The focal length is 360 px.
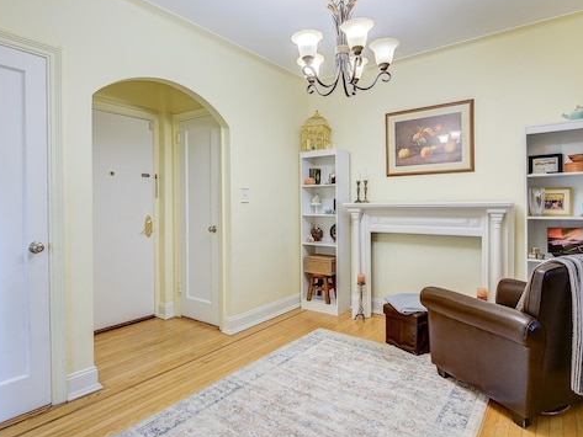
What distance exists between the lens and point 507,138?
3.15m

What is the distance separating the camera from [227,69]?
3308 millimetres

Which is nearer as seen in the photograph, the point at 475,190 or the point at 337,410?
the point at 337,410

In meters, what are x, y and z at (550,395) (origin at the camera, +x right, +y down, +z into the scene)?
(1.37, 0.94, 1.89)

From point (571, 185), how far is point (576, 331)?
5.19 feet

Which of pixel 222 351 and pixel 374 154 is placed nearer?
pixel 222 351

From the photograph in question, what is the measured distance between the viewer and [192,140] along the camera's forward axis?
3803 mm

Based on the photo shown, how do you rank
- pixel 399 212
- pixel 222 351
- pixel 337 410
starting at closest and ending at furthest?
pixel 337 410, pixel 222 351, pixel 399 212

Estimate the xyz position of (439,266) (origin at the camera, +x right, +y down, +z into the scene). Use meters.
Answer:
(1.48, 0.48, 3.55)

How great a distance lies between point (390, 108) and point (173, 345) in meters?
3.15

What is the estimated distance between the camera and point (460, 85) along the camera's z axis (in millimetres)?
3360

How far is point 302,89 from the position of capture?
4272 mm

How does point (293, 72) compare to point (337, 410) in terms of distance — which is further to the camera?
point (293, 72)

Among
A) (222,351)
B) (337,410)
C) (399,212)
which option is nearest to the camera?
(337,410)

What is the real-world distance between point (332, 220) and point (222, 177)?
4.73 ft

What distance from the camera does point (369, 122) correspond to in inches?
154

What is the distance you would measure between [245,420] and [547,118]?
3.26 metres

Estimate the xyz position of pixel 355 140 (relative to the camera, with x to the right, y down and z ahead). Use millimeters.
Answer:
(732, -886, 4012)

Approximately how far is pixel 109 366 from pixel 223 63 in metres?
2.71

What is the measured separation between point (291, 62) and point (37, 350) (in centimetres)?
327

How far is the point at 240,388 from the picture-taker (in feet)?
7.72

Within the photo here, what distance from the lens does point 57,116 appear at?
2202 millimetres

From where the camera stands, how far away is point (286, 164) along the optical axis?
13.2 ft
